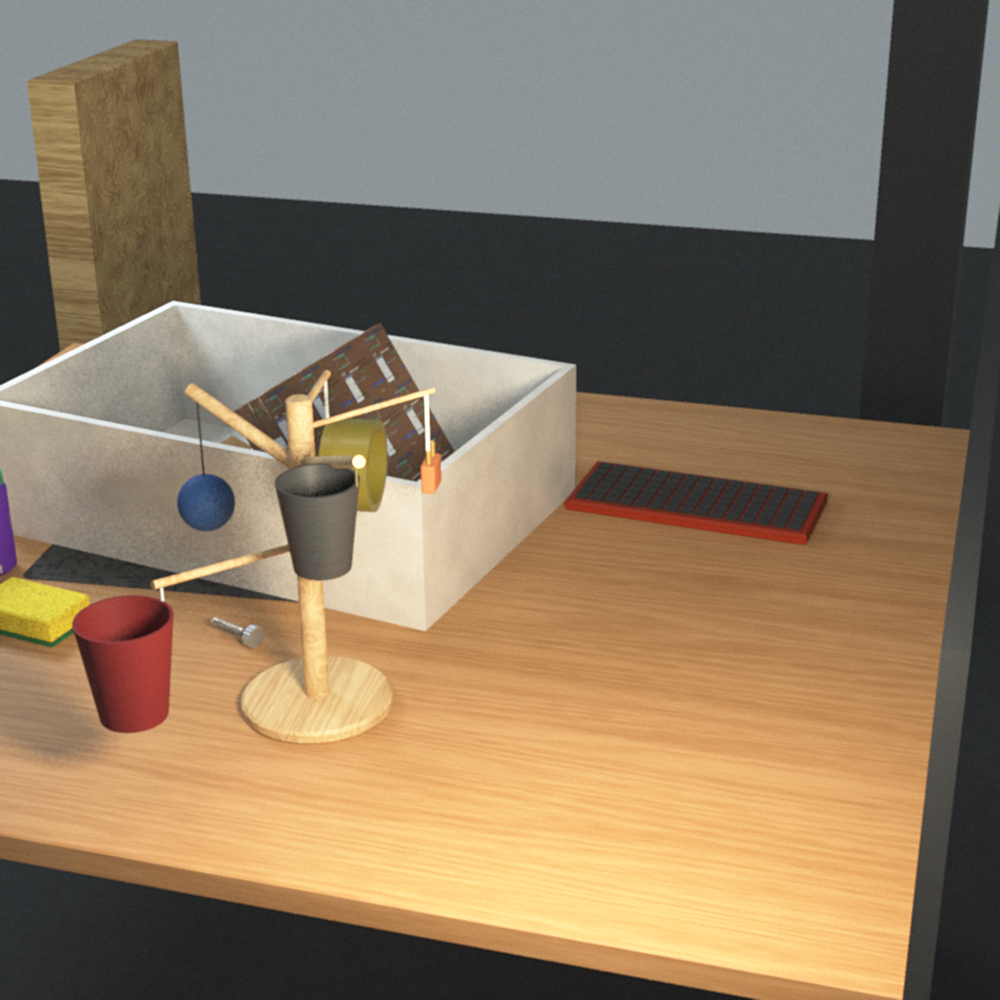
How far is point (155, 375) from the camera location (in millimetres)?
2347

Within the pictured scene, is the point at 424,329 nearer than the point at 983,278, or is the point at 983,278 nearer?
the point at 424,329

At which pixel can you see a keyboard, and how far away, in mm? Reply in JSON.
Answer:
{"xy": [699, 502], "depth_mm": 2135}

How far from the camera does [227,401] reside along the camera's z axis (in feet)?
7.821

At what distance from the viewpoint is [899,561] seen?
201.5 centimetres

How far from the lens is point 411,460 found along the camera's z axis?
84.35 inches

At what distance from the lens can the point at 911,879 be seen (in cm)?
147.7

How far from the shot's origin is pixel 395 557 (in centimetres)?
185.7

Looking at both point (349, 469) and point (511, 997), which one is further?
point (511, 997)

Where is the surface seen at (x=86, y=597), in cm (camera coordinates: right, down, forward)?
(-45.0, 10.6, 189.2)

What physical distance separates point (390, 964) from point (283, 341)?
40.35 inches

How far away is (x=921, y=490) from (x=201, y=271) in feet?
13.696

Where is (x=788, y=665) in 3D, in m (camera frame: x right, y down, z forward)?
(0.299, 0.172, 1.803)

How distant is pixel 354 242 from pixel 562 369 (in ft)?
14.044

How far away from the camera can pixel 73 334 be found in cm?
369.1

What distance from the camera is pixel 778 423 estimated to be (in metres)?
2.399

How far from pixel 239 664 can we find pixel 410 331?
3650 millimetres

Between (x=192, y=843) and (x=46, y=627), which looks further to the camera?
(x=46, y=627)
